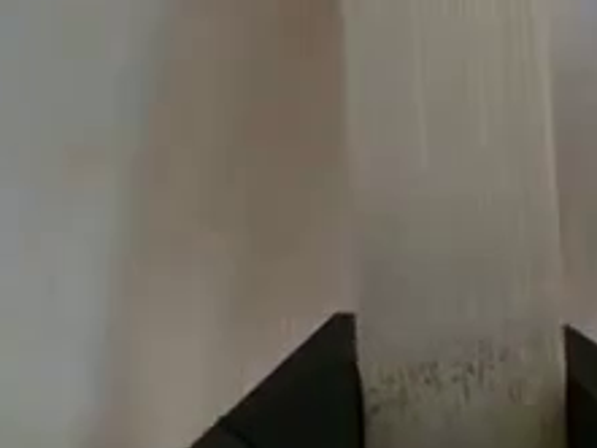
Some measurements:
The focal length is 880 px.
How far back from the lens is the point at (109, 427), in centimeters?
Roughly 14.6 cm.
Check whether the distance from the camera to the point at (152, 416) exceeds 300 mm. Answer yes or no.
No.
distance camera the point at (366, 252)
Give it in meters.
Approximately 0.086 m.
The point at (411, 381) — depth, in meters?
Estimated at 0.085 m.
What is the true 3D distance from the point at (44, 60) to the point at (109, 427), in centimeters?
Approximately 5.9 cm.
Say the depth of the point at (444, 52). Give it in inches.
Roughly 3.4 in from the viewpoint.
